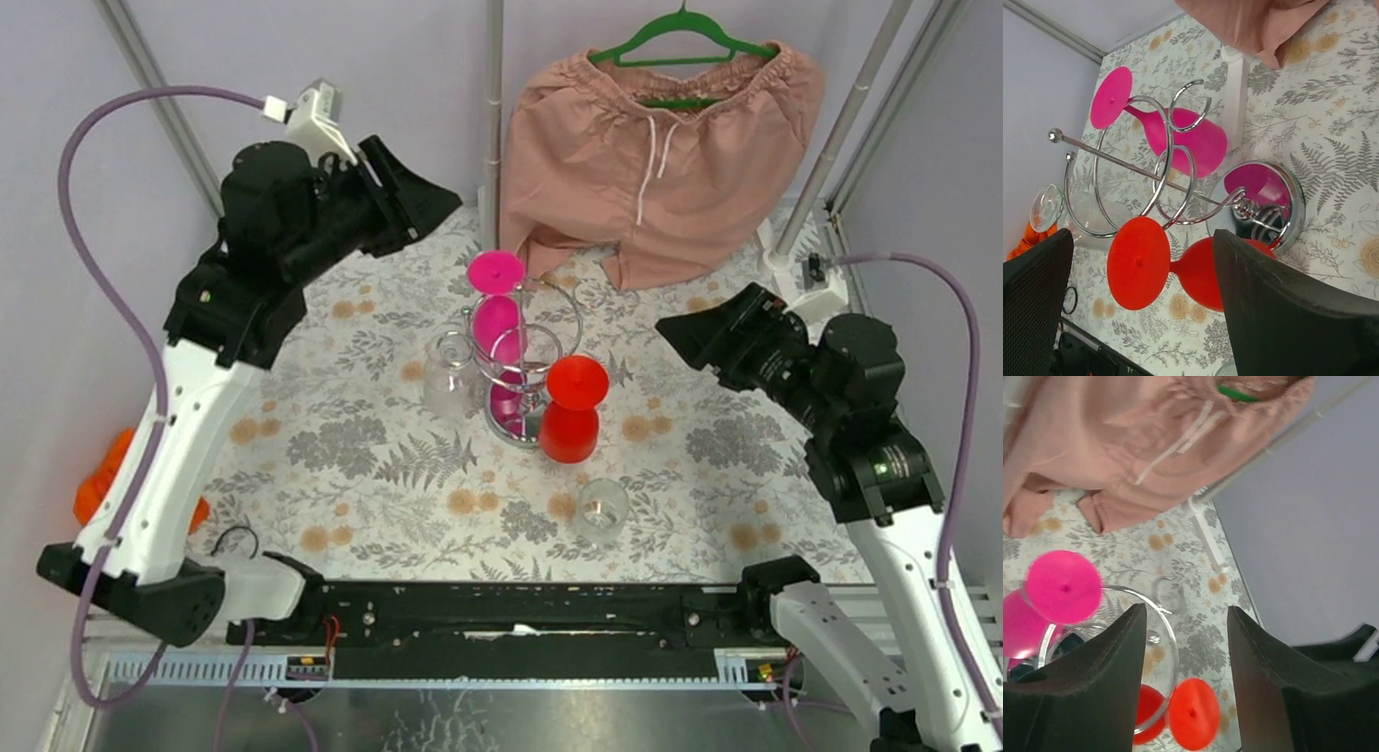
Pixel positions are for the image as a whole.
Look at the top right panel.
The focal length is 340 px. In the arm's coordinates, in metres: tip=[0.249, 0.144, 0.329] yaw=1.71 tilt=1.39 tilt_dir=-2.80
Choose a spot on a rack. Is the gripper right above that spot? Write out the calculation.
Rack: at (1268, 207)
Where the gripper would land: (1376, 294)
Offset right in the picture ≈ -0.090 m
Offset up in the picture ≈ 0.119 m
Picture right, in the arm's axes = (cos(yaw), sin(yaw)) = (cos(1.71), sin(1.71)) = (-0.139, 0.990)
Picture up, in the arm's axes = (-sin(yaw), cos(yaw)) = (-0.990, -0.139)
Move = offset right · picture right + offset up · picture up = -0.090 · (-0.139, 0.990) + 0.119 · (-0.990, -0.139) = (-0.105, -0.106) m
Target = tip + move = (0.249, 0.144) + (-0.105, -0.106) = (0.144, 0.038) m
Distance to move = √((-0.105)² + (-0.106)²) = 0.149 m
Lined up (within 0.02 m)? 0.149 ≥ 0.02, so no
